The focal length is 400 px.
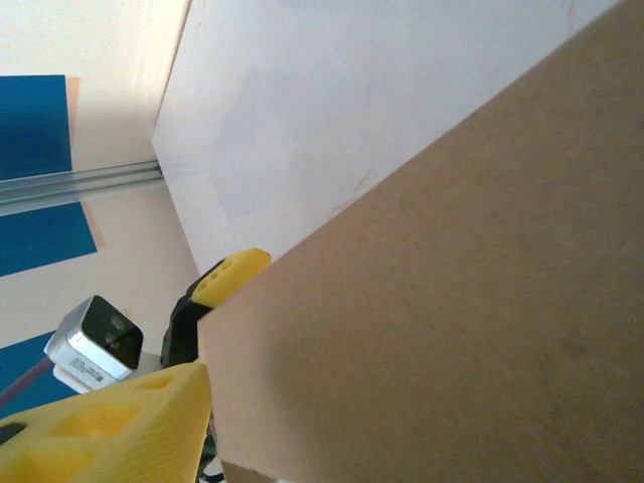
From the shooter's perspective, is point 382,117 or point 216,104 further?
point 216,104

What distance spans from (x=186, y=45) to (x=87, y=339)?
39.2 centimetres

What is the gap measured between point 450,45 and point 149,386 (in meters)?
0.21

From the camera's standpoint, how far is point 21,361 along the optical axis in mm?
589

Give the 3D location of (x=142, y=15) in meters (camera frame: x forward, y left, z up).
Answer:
(0.438, 0.199, 0.253)

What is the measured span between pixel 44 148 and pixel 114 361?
52.2cm

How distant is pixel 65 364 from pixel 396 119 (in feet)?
0.80

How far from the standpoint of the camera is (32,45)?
419 millimetres

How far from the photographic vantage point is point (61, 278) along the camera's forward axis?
2.130ft

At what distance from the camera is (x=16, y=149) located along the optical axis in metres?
0.57

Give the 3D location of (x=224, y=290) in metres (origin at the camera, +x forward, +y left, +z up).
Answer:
(0.282, 0.068, -0.035)

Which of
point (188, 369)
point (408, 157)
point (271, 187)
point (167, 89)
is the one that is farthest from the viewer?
point (167, 89)

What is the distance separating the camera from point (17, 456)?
61mm

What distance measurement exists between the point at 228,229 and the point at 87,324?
311 mm

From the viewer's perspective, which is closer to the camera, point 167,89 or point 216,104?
point 216,104

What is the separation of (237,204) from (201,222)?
14.6 centimetres

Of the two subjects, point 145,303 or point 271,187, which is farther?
point 145,303

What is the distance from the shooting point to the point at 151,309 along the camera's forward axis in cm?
70.1

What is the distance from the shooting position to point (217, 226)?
0.55 m

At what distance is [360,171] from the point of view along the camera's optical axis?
29.3 centimetres

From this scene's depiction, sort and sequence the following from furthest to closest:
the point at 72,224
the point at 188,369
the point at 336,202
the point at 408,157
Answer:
the point at 72,224, the point at 336,202, the point at 408,157, the point at 188,369

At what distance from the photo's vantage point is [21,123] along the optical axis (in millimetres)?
521

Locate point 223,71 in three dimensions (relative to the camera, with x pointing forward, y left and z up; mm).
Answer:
(417, 102, 180)
